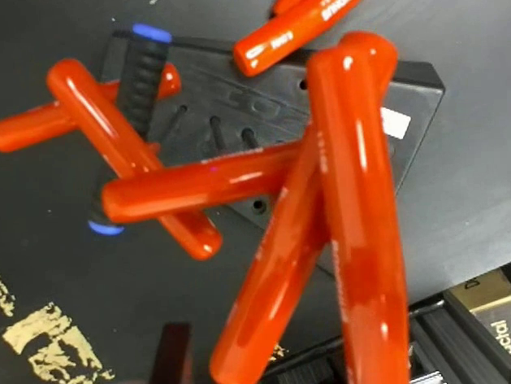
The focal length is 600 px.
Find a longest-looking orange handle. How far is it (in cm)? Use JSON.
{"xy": [340, 74], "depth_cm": 14.3}
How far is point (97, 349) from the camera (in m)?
0.445
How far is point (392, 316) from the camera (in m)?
0.154
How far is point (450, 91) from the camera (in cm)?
39.4
